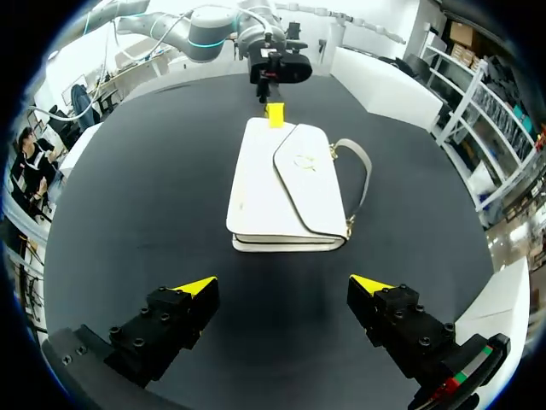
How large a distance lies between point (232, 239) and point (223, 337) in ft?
0.411

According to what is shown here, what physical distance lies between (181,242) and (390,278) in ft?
0.972

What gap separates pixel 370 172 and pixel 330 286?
218mm

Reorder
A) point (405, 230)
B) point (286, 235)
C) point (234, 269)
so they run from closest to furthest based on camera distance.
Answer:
point (286, 235), point (234, 269), point (405, 230)

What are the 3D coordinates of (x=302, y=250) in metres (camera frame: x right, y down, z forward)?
(0.025, 0.048, 0.224)

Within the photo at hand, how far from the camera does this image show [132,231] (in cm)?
21.0

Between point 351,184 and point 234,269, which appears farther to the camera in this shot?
point 351,184

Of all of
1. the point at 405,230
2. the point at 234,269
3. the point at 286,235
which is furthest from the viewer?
the point at 405,230

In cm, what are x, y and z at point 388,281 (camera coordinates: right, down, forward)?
(15.1, 9.8, 21.2)

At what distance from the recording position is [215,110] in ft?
1.214

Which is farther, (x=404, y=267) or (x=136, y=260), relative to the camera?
(x=404, y=267)

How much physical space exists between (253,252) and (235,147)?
7.70 inches

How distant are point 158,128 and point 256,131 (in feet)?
0.971

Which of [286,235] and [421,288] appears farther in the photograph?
[421,288]

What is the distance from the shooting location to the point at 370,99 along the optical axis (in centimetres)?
41.4

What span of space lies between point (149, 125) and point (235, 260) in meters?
0.430

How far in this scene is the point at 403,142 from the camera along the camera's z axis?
0.391 m

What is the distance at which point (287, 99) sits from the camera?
416 mm

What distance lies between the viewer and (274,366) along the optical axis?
15.2cm

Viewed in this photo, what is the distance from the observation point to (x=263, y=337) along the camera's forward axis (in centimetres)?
17.0

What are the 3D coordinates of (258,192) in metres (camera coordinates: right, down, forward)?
(-0.026, -0.021, 0.191)

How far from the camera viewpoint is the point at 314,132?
10.13 inches

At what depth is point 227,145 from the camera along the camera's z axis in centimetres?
30.8
